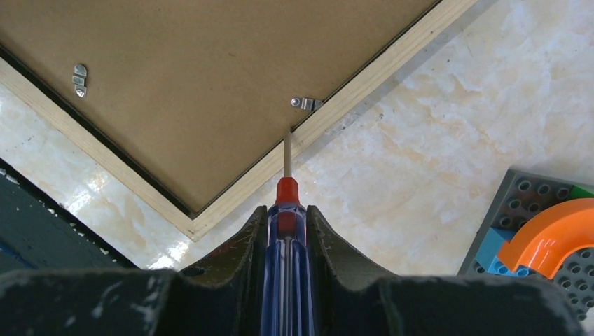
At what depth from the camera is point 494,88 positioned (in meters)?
0.22

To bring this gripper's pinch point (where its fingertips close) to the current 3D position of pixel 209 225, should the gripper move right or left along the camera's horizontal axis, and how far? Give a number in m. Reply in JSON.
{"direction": "left", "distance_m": 0.064}

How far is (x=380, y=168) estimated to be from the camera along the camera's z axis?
0.24m

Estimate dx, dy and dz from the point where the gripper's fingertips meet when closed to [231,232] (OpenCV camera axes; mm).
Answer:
(-53, 33, 112)

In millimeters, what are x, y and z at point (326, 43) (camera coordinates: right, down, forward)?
(19, -83, 198)

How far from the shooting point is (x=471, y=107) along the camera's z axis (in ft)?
0.73

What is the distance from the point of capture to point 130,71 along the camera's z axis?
0.20 m

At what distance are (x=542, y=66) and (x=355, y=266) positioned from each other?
0.23 meters

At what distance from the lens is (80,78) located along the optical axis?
8.01 inches

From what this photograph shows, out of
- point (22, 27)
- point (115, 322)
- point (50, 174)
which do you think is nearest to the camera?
point (115, 322)

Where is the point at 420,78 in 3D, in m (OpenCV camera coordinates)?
(0.088, -0.065, 0.214)

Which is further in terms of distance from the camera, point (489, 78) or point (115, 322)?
point (489, 78)

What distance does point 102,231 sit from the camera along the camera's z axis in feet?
0.85

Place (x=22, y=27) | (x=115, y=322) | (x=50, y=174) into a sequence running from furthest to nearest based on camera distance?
(x=50, y=174) > (x=22, y=27) > (x=115, y=322)

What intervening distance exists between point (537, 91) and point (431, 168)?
0.297 ft

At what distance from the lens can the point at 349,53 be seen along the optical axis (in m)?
0.20

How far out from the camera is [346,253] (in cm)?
8.7

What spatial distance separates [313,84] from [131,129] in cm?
13.5

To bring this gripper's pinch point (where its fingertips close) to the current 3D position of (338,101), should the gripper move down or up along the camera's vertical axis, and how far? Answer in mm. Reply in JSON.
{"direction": "up", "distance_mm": 66}

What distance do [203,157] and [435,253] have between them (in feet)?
0.70

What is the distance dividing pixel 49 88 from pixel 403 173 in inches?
10.41

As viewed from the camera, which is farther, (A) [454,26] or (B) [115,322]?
(A) [454,26]

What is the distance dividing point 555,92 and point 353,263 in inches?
9.28

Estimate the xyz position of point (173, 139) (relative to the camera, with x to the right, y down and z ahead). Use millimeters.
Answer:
(-91, -22, 221)

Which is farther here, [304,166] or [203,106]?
[304,166]

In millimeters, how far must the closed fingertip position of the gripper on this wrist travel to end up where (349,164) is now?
103

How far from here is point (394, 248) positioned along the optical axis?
0.27 metres
